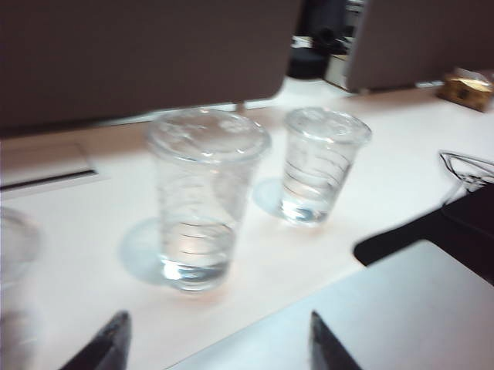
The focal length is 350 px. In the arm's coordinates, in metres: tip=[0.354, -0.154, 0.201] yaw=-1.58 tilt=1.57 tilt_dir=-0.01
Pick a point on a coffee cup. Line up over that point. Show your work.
Coffee cup: pixel (204, 200)
Where the gripper would land: below the image
Error right in the image ≈ -0.023 m
Error up in the image ≈ 0.157 m
Image right, in the arm's axes = (cos(yaw), sin(yaw)) = (cos(-1.58), sin(-1.58)) = (-0.009, -1.000)
Image up, in the arm's axes = (-sin(yaw), cos(yaw)) = (1.000, -0.009)
Move = error right * image right + error up * image up = -0.023 * (-0.009, -1.000) + 0.157 * (1.000, -0.009) = (0.157, 0.022) m
Target = tip + move = (0.354, -0.154) + (0.157, 0.022) = (0.511, -0.132) m
Length of the move = sqrt(0.157^2 + 0.022^2) = 0.159 m
Already lined up (within 0.02 m)? 0.159 >= 0.02, so no
